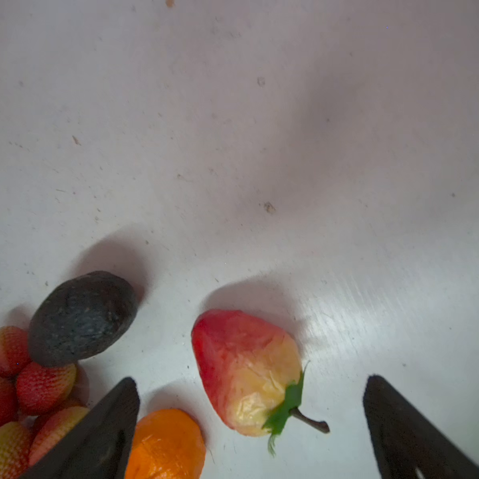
Is the dark avocado near column 83, row 317 to the right of the strawberry near column 244, row 365 or to the left of it, in the image?
left
So the gripper opens to 10cm. Is the dark avocado near column 83, row 317 too wide for it? Write 1 for yes and 0 for no.
0
